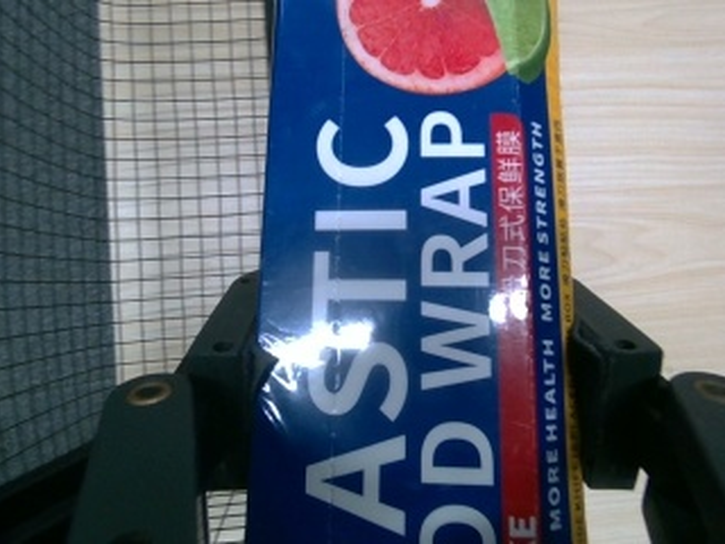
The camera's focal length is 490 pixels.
So how far away from us is the box at x=404, y=295 in this picture, in m? Leave out the unit.
0.077
Please report the distance between the lens and the surface at x=239, y=177. In m, please. Leave out the unit.
0.355
